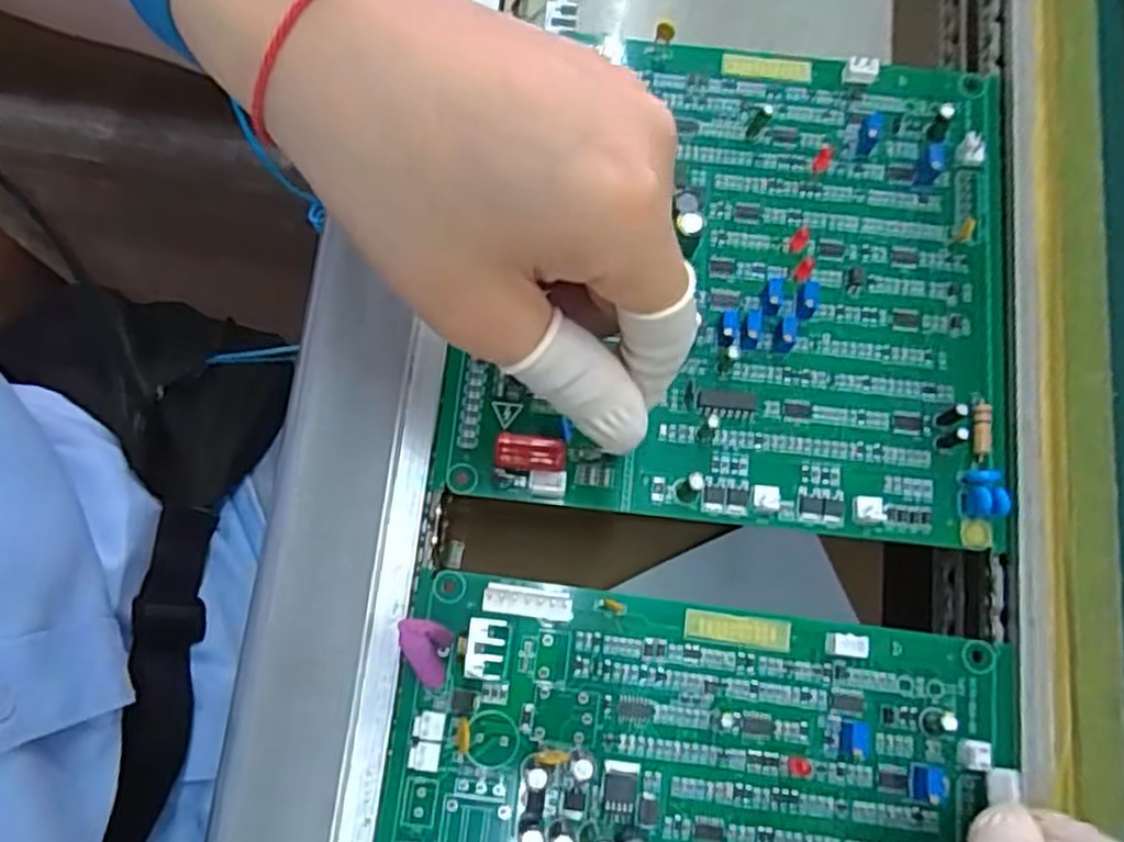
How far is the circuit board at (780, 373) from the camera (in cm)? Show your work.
Edges: (445, 362), (1006, 362)
True size ≈ 19.2 cm
Apparent size = 1006 − 445 = 561 px
Focal length ≈ 790 px
Depth = focal length × true size / apparent size = 790 × 19.2 / 561 = 27.0 cm
